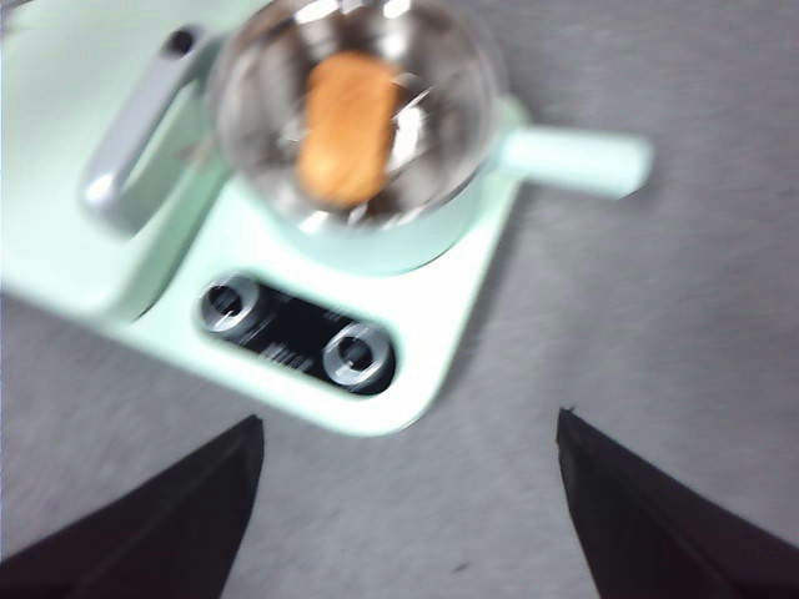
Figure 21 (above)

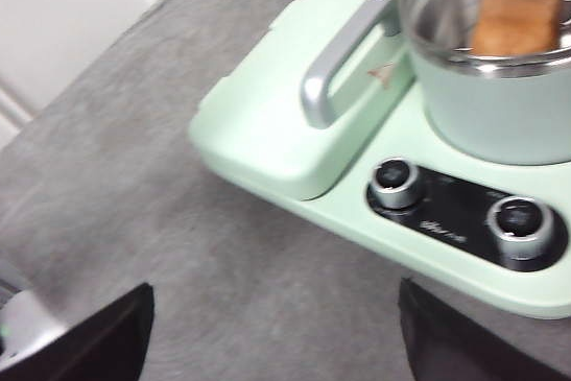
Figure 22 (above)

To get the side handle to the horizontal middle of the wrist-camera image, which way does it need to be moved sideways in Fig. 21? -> right
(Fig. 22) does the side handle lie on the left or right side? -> right
